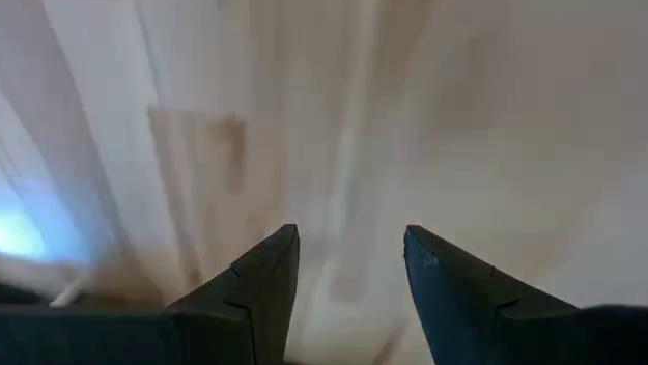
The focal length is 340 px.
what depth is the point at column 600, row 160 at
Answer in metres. The point at column 600, row 160 sits about 0.111m away.
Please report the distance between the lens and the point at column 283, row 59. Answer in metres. Roughly 0.115m.
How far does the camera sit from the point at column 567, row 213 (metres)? Its depth is about 0.125m.
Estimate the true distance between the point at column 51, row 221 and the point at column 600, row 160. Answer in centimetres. That's roughly 27.2cm.
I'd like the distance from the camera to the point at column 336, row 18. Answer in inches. Depth: 4.1in.
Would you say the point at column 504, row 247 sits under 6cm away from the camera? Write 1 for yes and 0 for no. 0
